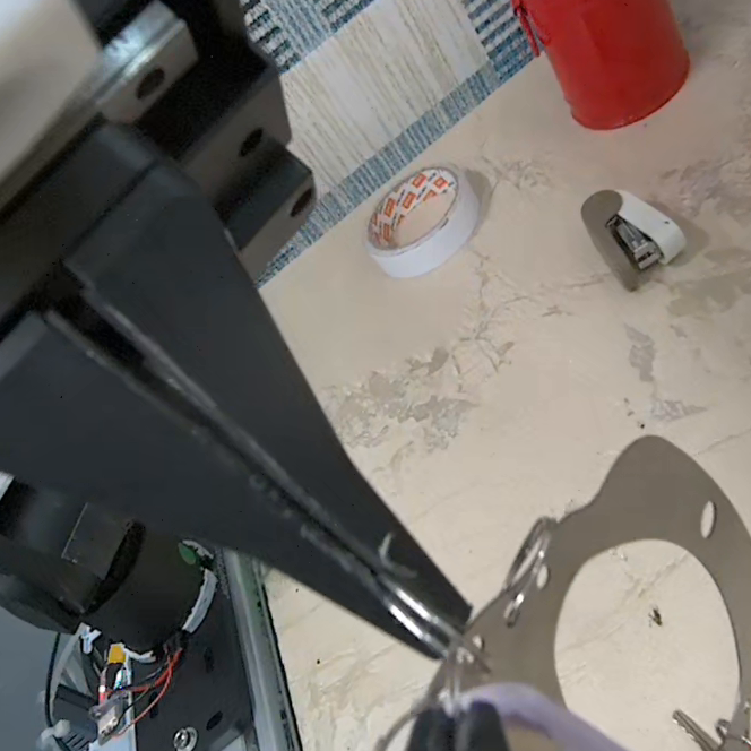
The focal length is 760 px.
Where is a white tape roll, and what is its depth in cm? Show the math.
Position in the image: (423, 223)
Edge pixels: (374, 257), (470, 185)
Apparent size = sqrt((470 - 374)**2 + (257 - 185)**2) = 120 px
Real size ~ 8.8 cm
Depth = focal length * real size / apparent size = 760 * 8.8 / 120 = 55.7 cm
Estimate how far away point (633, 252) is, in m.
0.448
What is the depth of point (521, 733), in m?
0.099
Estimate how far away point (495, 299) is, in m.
0.512
